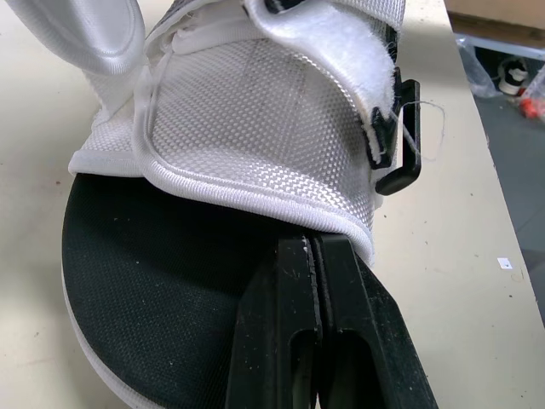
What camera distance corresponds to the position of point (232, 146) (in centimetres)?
8.5

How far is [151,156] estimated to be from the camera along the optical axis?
0.088 m

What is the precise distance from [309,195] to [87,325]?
67 mm

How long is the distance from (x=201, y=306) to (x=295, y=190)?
0.040 m

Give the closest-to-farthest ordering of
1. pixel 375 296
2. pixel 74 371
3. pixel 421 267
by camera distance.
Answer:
pixel 375 296 → pixel 74 371 → pixel 421 267

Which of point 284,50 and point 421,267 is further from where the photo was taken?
point 421,267

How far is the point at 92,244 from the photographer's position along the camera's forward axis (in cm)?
10.1

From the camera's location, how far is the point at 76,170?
115mm

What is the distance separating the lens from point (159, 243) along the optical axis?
10.0cm

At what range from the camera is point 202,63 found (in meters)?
0.098

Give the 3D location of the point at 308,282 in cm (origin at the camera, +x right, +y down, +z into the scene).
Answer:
(0.7, 1.5, 6.5)

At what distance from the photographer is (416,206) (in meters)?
0.146

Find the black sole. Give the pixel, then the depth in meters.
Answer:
(146,256), 0.098 meters

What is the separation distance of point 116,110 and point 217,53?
4.4 cm

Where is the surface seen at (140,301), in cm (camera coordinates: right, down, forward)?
(-3.6, 2.6, 9.1)

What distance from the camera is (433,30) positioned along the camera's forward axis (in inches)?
9.60

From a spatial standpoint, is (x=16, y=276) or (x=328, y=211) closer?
(x=328, y=211)
